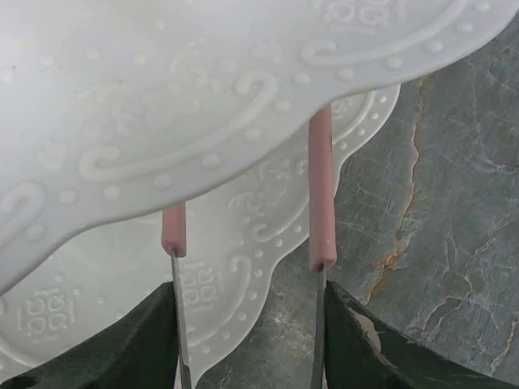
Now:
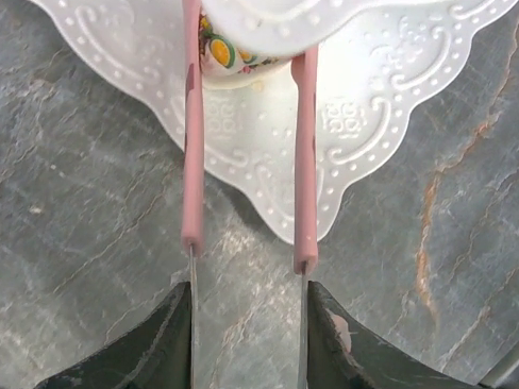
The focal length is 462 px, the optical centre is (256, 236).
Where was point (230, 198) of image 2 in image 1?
out of view
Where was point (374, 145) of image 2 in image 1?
[231, 317]
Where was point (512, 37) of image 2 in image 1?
[410, 146]
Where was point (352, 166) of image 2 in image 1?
[206, 347]
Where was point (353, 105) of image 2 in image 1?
[209, 269]
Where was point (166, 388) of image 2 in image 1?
on the gripper
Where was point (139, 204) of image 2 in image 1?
out of view
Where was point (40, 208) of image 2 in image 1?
out of view
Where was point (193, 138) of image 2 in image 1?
out of view
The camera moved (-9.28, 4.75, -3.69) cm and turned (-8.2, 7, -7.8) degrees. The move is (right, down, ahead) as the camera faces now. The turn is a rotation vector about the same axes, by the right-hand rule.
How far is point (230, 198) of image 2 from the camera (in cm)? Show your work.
Same point in image 1: out of view, so can't triangulate
Depth by eye ≈ 22.5 cm
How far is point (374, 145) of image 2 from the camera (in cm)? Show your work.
Same point in image 1: (231, 317)
Lens distortion: small
With the camera's turn undone = (231, 317) rotated by (8.2, -7, 7.8) degrees = (168, 243)
Shift in x = 168 - 374 = -206 px
Pixels from centre = 168 - 256 = -88 px
Depth = (focal length * move right - pixels from centre * move ahead) / shift = (462 * (-9.28) - (-88) * (-3.69)) / (-206) = (-4287.36 - 324.72) / (-206) = -4612.08 / (-206) = 22.4 cm
